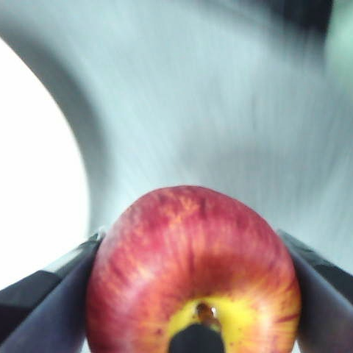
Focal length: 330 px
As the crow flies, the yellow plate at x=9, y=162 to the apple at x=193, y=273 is 16.0 cm.
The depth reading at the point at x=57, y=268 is 9.8 cm.
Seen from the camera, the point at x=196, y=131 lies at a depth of 20.8 cm.
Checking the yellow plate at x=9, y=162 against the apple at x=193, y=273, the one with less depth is the apple.
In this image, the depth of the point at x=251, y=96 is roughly 20.4 cm.
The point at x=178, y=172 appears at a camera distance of 21.1 cm.
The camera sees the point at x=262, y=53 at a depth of 20.1 cm.
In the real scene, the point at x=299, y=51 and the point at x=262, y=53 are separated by 2.3 cm, point to point.
